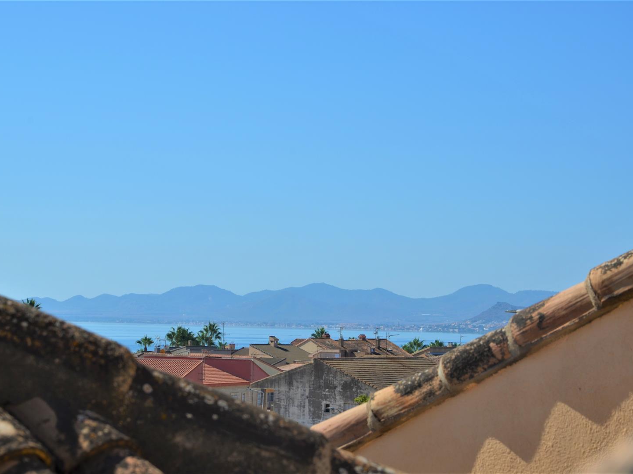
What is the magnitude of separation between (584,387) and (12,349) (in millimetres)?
2994

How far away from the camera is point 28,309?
8.36 feet

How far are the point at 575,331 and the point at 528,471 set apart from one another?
32.7 inches

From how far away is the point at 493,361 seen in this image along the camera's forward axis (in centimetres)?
427

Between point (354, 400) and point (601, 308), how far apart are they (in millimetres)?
32156

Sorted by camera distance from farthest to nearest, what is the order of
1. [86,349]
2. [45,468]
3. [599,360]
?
[599,360]
[86,349]
[45,468]

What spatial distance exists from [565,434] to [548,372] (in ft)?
1.13

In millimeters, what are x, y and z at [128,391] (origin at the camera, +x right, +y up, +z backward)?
(-674, -553, -2584)

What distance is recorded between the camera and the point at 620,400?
3932 millimetres

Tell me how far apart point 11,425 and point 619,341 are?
3.16 metres

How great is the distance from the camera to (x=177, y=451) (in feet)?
8.39

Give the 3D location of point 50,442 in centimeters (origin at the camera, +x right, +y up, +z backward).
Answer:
(-86, -67, -234)

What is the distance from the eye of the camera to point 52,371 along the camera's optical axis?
2.50m

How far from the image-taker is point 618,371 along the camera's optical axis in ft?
13.0

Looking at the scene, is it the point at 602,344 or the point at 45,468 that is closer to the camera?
the point at 45,468

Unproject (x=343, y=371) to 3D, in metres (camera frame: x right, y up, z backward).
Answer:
(1.32, -6.72, -36.09)

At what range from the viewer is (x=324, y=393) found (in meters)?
37.4

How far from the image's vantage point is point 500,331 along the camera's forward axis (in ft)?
14.3

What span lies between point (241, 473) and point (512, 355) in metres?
2.18

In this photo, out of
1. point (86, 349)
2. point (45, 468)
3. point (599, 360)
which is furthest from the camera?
point (599, 360)

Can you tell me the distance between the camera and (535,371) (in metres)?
4.19

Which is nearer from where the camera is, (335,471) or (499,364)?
(335,471)

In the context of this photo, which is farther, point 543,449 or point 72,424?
point 543,449
